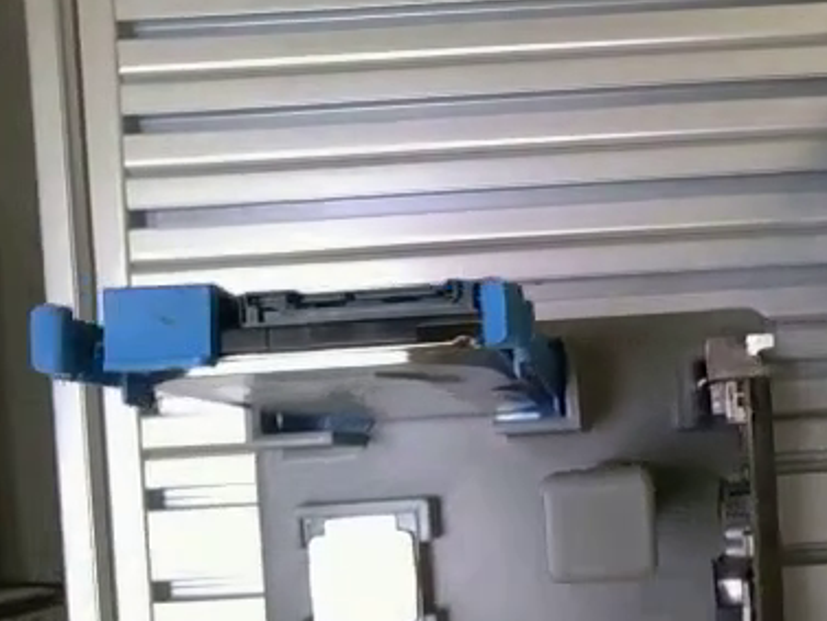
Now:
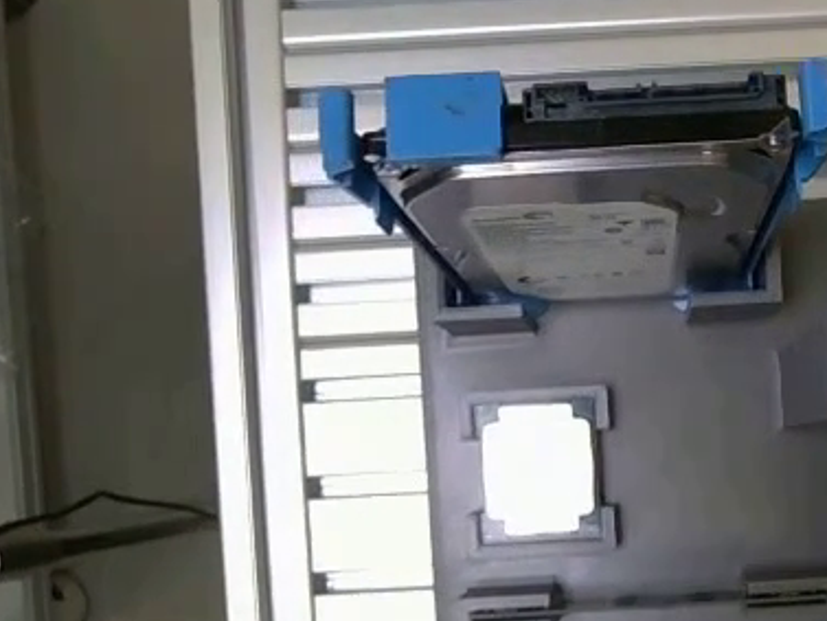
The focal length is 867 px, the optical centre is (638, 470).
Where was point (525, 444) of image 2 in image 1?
[350, 556]
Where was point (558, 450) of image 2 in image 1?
[381, 563]
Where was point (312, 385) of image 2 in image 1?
[160, 492]
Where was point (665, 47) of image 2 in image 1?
[493, 168]
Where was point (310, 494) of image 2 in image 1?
[156, 598]
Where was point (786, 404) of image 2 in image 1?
hidden
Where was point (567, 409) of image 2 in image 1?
[390, 522]
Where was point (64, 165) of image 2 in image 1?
[15, 204]
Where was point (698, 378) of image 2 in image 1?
[520, 489]
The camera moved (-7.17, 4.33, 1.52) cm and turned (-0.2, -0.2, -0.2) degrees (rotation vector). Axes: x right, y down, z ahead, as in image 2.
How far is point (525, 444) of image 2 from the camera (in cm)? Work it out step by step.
Same point in image 1: (350, 556)
Lens distortion: small
Without the rotation = (350, 556) rotated by (0.2, 0.2, 0.2) degrees = (353, 552)
Parallax in x = 353 - 525 = -172 px
Pixels from centre = 353 - 638 = -285 px
Depth = (focal length × move right - pixels from centre × move ahead) / parallax = (867 × (-7.17) - (-285) × 1.52) / (-172) = (-6216.39 - (-433.2)) / (-172) = -5783.19 / (-172) = 33.6 cm
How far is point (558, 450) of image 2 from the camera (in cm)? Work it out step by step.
Same point in image 1: (381, 563)
Lens distortion: small
Without the rotation = (381, 563) rotated by (0.2, 0.2, 0.2) degrees = (384, 559)
Parallax in x = 384 - 558 = -174 px
Pixels from centre = 384 - 638 = -254 px
Depth = (focal length × move right - pixels from centre × move ahead) / parallax = (867 × (-7.17) - (-254) × 1.52) / (-174) = (-6216.39 - (-386.08)) / (-174) = -5830.31 / (-174) = 33.5 cm
